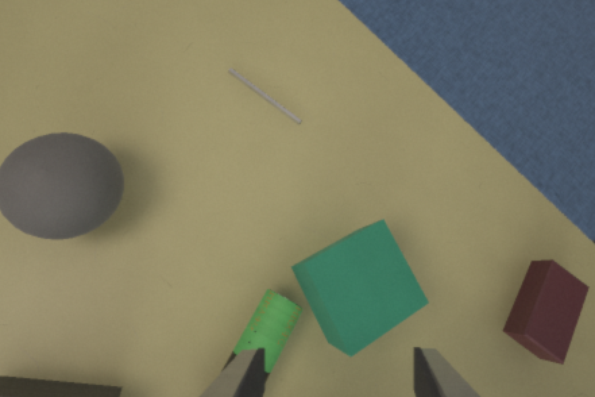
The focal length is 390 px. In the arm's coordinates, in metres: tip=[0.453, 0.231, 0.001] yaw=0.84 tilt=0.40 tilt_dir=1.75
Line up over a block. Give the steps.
Block: at (359, 288)
Going straight down, the gripper lands at: (304, 340)
Error right in the picture ≈ 0.018 m
Error up in the picture ≈ 0.027 m
Picture right, in the arm's axes = (cos(yaw), sin(yaw)) = (cos(0.84), sin(0.84)) = (0.667, 0.745)
Picture up, in the arm's axes = (-sin(yaw), cos(yaw)) = (-0.745, 0.667)
Move = error right × picture right + error up × picture up = 0.018 × (0.667, 0.745) + 0.027 × (-0.745, 0.667) = (-0.008, 0.031) m
Goal = tip + move = (0.453, 0.231) + (-0.008, 0.031) = (0.445, 0.262) m
Length of the move = √((-0.008)² + 0.031²) = 0.032 m
Lined up before moving (within 0.02 m)? 0.032 ≥ 0.02, so no
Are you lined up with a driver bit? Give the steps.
Driver bit: at (265, 96)
Going straight down, the gripper lands at: (304, 340)
Error right in the picture ≈ -0.028 m
Error up in the picture ≈ 0.136 m
Picture right, in the arm's axes = (cos(yaw), sin(yaw)) = (cos(0.84), sin(0.84)) = (0.667, 0.745)
Picture up, in the arm's axes = (-sin(yaw), cos(yaw)) = (-0.745, 0.667)
Move = error right × picture right + error up × picture up = -0.028 × (0.667, 0.745) + 0.136 × (-0.745, 0.667) = (-0.120, 0.070) m
Goal = tip + move = (0.453, 0.231) + (-0.120, 0.070) = (0.333, 0.301) m
Length of the move = √((-0.120)² + 0.070²) = 0.139 m
Lined up (within 0.02 m)? 0.139 ≥ 0.02, so no
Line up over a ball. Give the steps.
Ball: at (60, 185)
Going straight down, the gripper lands at: (304, 340)
Error right in the picture ≈ -0.109 m
Error up in the picture ≈ 0.066 m
Picture right, in the arm's axes = (cos(yaw), sin(yaw)) = (cos(0.84), sin(0.84)) = (0.667, 0.745)
Picture up, in the arm's axes = (-sin(yaw), cos(yaw)) = (-0.745, 0.667)
Move = error right × picture right + error up × picture up = -0.109 × (0.667, 0.745) + 0.066 × (-0.745, 0.667) = (-0.122, -0.037) m
Goal = tip + move = (0.453, 0.231) + (-0.122, -0.037) = (0.331, 0.194) m
Length of the move = √((-0.122)² + (-0.037)²) = 0.127 m
Lined up before moving (within 0.02 m)? 0.127 ≥ 0.02, so no
